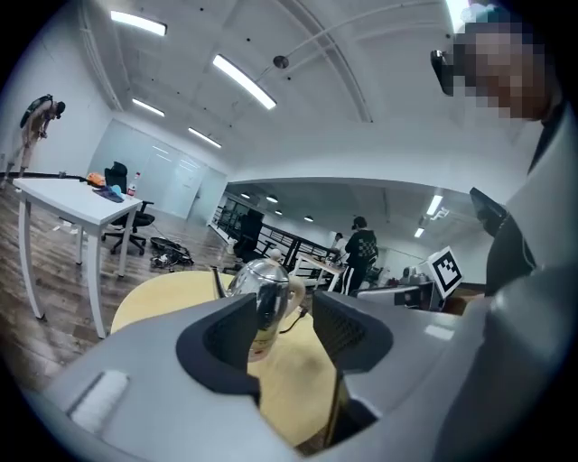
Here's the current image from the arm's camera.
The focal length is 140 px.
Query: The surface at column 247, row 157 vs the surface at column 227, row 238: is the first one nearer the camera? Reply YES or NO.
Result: NO
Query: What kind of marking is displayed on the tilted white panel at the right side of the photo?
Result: A black and white square code
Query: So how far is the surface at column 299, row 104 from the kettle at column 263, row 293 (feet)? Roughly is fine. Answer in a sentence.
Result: Taking depth into account, the surface at column 299, row 104 and the kettle at column 263, row 293 are 11 feet apart.
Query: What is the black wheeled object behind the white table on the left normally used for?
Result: Sitting on
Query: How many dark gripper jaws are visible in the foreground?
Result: Two
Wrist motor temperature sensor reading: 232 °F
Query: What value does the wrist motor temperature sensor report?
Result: 232 °F
